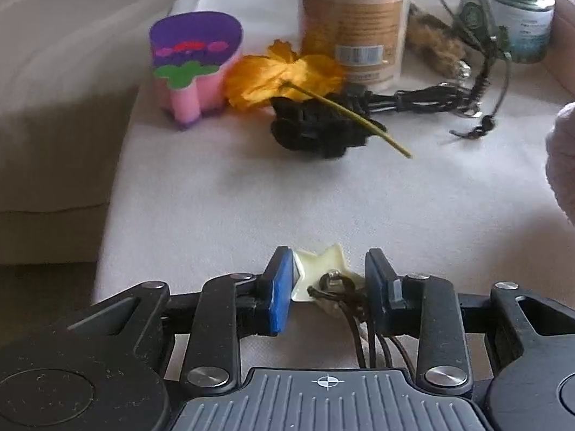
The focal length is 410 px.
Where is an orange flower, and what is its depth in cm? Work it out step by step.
Pixel: (254, 79)
Opposite edges: (224, 81), (336, 62)
Apparent size = sqrt((336 - 224)^2 + (81 - 62)^2) = 114 px
Physical size ≈ 7.1 cm
Distance = focal length * physical size / apparent size = 410 * 7.1 / 114 = 25.5 cm
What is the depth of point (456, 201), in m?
0.204
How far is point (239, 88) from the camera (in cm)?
23.7
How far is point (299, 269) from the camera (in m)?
0.151
